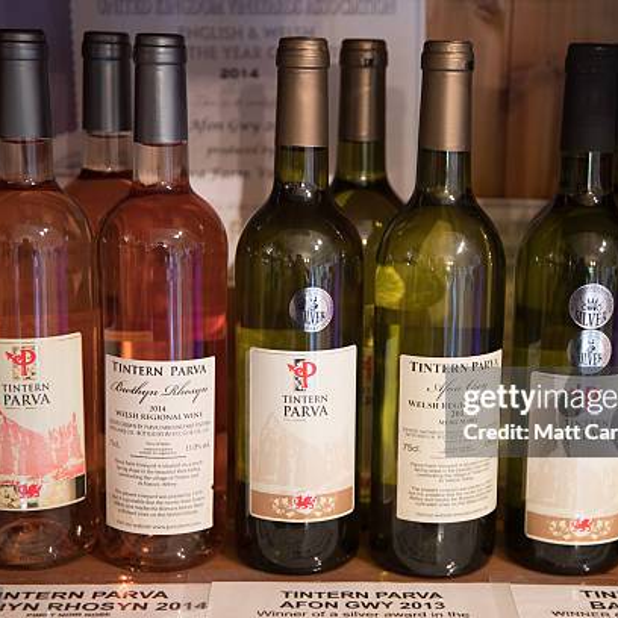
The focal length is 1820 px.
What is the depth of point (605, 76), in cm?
102.6
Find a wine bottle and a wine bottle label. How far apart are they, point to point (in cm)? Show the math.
Wine bottle: pixel (299, 341), depth ≈ 105.3 cm
Wine bottle label: pixel (28, 421), depth ≈ 106.3 cm
Difference in the image plane ≈ 16.6 cm
Depth difference = 106.3 - 105.3 = 1.0 cm
Total distance = sqrt(difference in the image plane^2 + depth difference^2) = sqrt(16.6^2 + 1.0^2) = 16.6 cm
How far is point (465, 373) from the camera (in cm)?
105.7
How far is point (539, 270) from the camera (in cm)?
107.1
